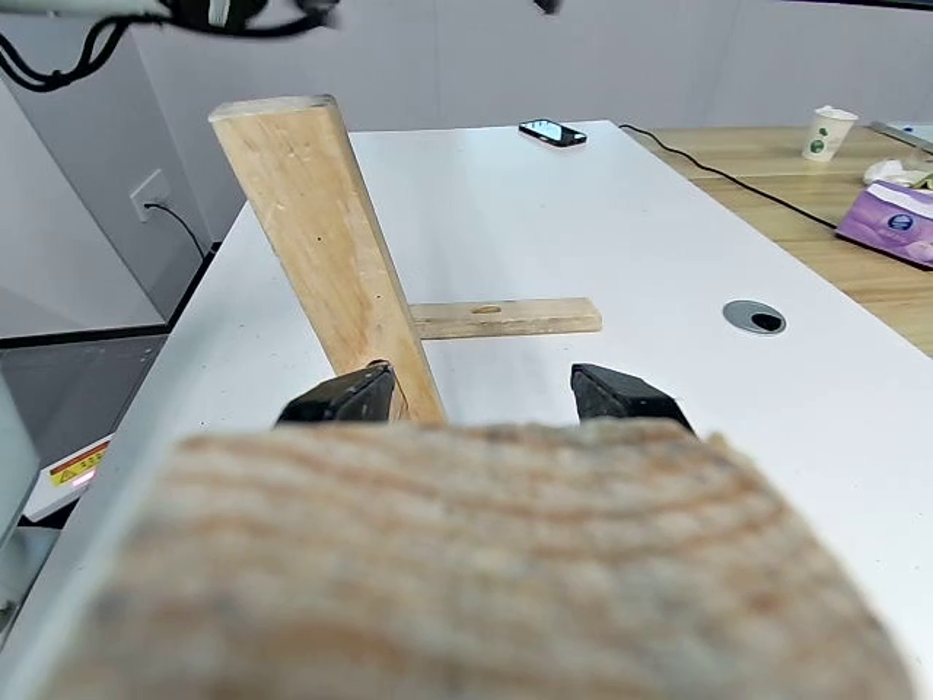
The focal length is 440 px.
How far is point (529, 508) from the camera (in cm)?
6.4
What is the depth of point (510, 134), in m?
0.957
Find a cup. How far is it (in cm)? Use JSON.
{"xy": [824, 131], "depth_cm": 87.7}
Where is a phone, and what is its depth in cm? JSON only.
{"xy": [554, 134], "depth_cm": 91.6}
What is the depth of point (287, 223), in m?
0.185
